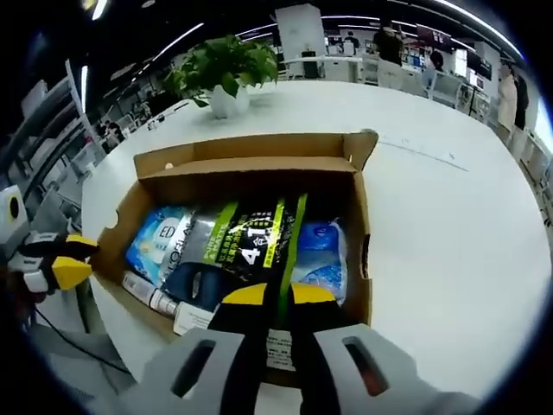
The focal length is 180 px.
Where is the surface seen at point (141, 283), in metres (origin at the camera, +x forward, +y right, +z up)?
(0.163, -0.169, -0.098)

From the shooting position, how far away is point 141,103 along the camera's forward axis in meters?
3.896

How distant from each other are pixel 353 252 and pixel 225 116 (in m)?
0.596

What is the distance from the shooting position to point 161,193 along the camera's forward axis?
8.89 inches

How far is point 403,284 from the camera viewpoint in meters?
0.145

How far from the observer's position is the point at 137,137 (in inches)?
32.76

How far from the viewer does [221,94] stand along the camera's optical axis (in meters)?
0.478

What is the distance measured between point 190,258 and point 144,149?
0.705 metres

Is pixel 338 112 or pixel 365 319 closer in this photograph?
pixel 365 319

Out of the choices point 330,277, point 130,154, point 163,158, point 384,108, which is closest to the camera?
point 330,277

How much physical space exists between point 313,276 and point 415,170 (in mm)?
271

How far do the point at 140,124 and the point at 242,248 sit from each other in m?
5.829

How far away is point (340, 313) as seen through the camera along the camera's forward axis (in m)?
0.069

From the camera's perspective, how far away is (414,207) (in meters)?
0.203

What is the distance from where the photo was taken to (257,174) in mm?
167

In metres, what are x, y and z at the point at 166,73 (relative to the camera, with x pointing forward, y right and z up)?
(3.827, -3.517, 4.156)
